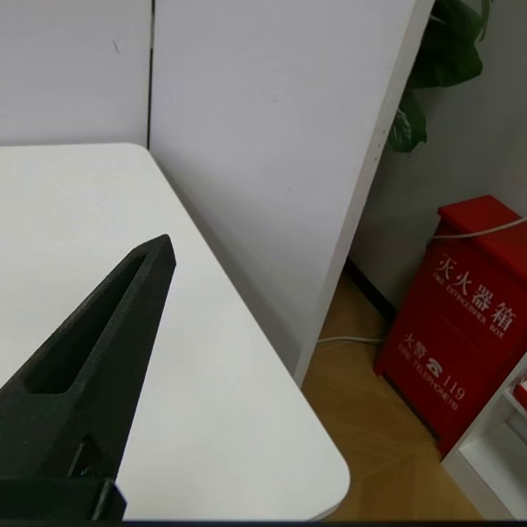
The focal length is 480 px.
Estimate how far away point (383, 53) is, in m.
0.41
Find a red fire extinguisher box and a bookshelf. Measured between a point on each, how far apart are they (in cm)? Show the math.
Red fire extinguisher box: pixel (478, 308), depth ≈ 107.4 cm
Bookshelf: pixel (517, 478), depth ≈ 115.0 cm
Gap across the image ≈ 43.5 cm
Depth gap = 115.0 − 107.4 = 7.6 cm
Distance = √(gap across the image² + depth gap²) = √(43.5² + 7.6²) = 44.2 cm
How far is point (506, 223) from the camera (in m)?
1.11
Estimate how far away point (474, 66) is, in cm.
80.4
